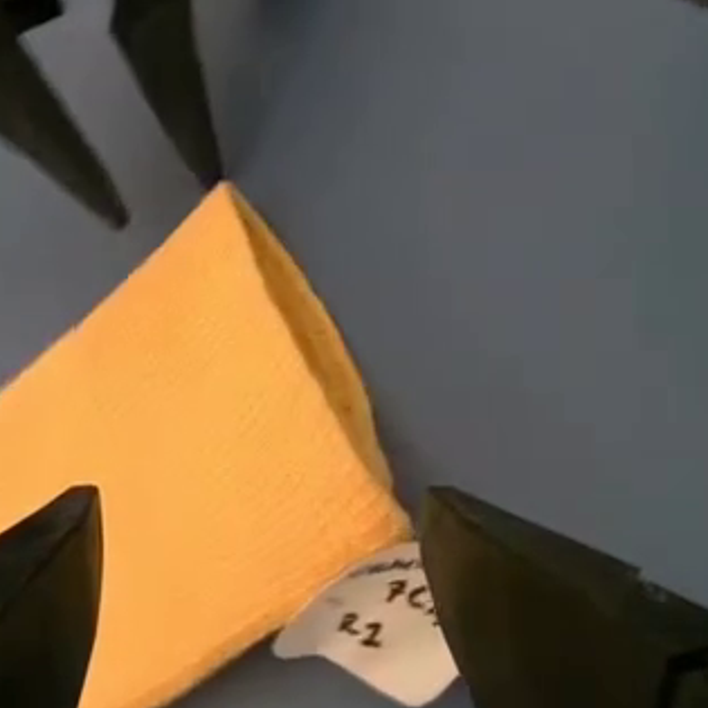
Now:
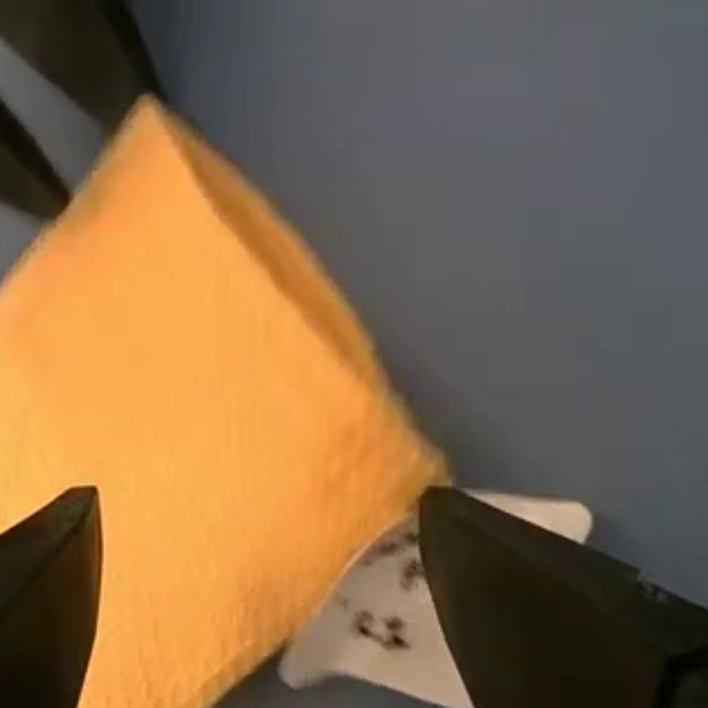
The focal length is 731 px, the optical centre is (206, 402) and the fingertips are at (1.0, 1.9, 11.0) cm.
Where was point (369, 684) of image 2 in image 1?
[346, 672]
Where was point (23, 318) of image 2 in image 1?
[94, 349]
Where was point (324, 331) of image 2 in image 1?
[327, 383]
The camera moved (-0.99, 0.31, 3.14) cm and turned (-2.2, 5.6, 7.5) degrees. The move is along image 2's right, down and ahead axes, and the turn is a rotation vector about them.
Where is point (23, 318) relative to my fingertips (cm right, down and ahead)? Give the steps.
In image 1: (94, 349)
Lens distortion: small
Without the rotation = (94, 349) rotated by (2.2, -5.6, -7.5) degrees = (11, 340)
Parallax in y = 340 − 318 = 22 px
Pixels from centre = 340 − 402 = -62 px
Depth = (focal length × move down − pixels from centre × move ahead) ÷ parallax = (731 × 0.31 − (-62) × 3.14) ÷ 22 = (226.61 − (-194.68)) ÷ 22 = 421.29 ÷ 22 = 19.1 cm
Right of the camera = (x − centre x) × depth ÷ focal length = (23 − 206) × 19.1 ÷ 731 = -4.8 cm
Down from the camera = (y − centre y) × depth ÷ focal length = (318 − 402) × 19.1 ÷ 731 = -2.2 cm
From the fingertips = (right, down, depth) − fingertips = (-4.8, -2.2, 19.1) − (1.0, 1.9, 11.0) = (-5.8, -4.1, 8.1) cm
Between the fingers? no
